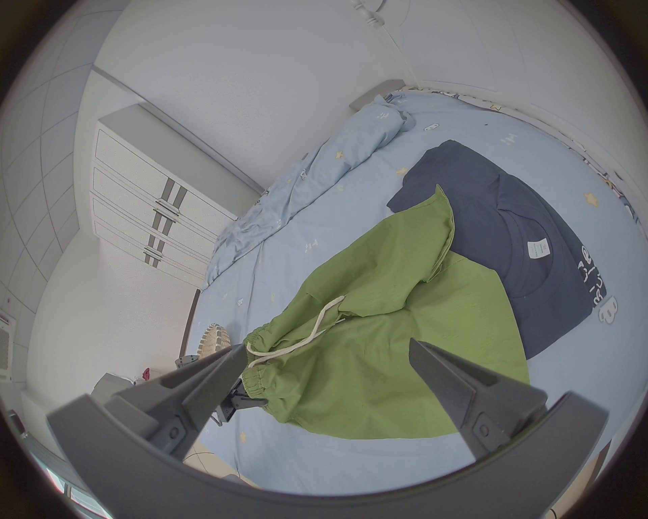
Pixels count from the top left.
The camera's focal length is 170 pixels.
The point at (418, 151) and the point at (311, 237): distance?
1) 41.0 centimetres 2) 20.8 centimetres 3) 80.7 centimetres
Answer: 1
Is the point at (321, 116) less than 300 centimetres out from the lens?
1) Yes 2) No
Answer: 1
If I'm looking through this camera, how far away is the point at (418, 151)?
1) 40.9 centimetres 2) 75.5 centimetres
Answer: 1
